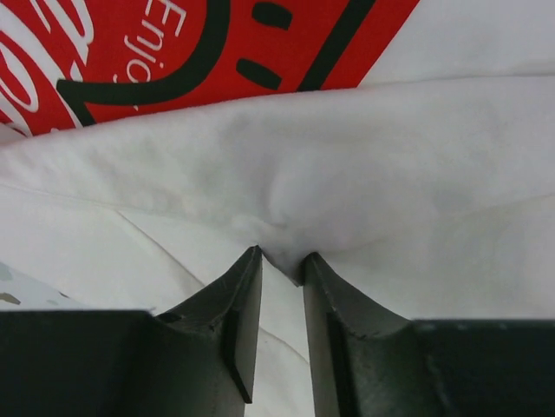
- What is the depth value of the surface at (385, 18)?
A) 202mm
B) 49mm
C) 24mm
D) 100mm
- D
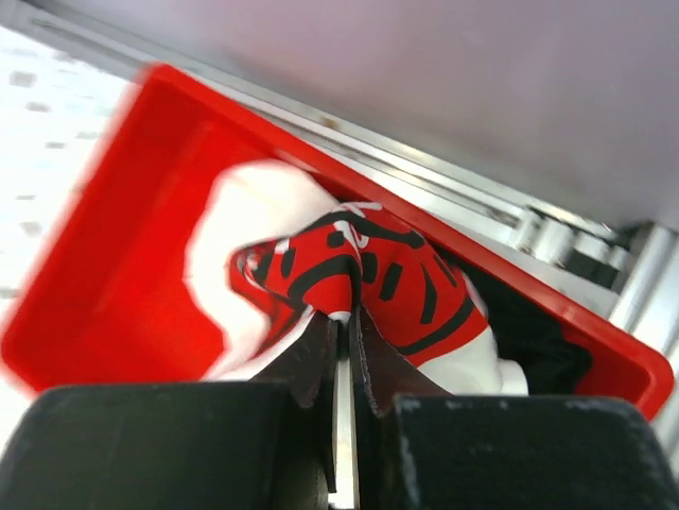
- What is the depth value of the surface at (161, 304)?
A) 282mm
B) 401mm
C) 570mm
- B
